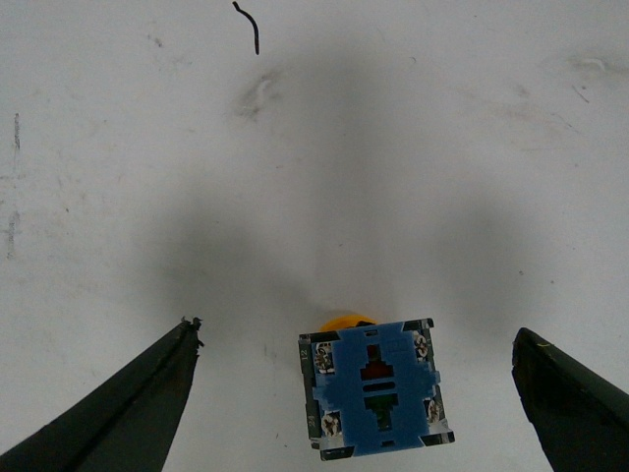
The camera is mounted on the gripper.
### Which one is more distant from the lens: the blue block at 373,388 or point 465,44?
Point 465,44.

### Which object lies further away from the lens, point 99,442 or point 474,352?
Point 474,352.

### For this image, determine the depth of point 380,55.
0.205 m.

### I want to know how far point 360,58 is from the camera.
0.204 m.

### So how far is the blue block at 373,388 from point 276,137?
0.134 m.

